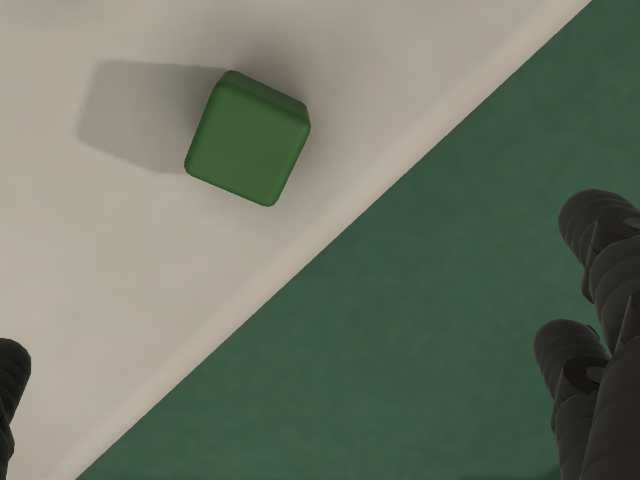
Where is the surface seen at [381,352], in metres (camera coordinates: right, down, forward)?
(0.160, 0.293, 1.404)

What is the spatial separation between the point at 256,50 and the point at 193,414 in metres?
1.33

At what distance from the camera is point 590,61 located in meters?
1.13

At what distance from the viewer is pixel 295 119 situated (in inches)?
10.05

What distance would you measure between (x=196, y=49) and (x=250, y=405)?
4.246ft

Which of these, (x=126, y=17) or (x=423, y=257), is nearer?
(x=126, y=17)

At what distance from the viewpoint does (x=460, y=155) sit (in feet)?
3.92

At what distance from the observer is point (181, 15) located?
0.912ft

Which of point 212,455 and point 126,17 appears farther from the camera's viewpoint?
point 212,455

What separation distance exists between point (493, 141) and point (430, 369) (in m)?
0.62

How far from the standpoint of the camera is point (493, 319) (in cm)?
138.2

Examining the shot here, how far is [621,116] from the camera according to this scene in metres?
1.18

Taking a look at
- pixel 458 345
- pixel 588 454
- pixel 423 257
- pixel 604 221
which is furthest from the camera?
pixel 458 345

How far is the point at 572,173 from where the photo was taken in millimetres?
1228

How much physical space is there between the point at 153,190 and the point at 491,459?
1560mm

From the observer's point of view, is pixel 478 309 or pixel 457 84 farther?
pixel 478 309

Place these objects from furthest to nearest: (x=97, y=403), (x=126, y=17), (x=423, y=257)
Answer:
(x=423, y=257) → (x=97, y=403) → (x=126, y=17)

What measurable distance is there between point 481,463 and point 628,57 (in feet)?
3.78

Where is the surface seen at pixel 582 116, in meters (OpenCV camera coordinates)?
(0.571, -0.269, 1.174)

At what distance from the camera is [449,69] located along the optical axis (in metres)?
0.30

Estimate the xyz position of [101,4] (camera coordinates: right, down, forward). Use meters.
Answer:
(-0.111, -0.119, 0.274)

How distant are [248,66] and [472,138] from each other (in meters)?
0.97

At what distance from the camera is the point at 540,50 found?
43.74 inches
